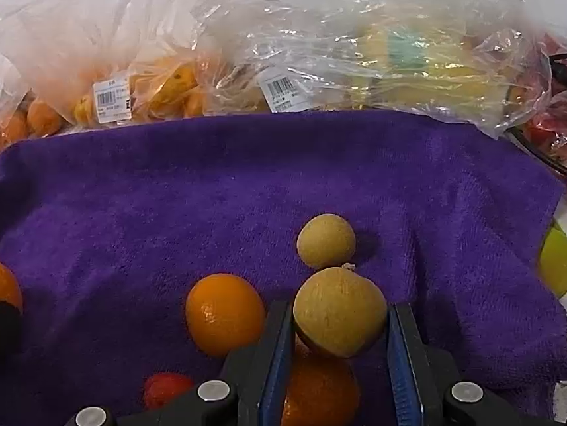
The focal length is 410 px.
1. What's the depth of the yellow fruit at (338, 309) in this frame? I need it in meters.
0.108 meters
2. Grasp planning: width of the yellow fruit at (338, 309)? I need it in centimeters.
2.6 centimeters
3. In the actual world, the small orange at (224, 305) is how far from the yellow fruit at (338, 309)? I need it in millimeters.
55 millimeters
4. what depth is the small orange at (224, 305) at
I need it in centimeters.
14.2 centimeters
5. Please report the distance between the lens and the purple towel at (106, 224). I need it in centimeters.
22.0 centimeters
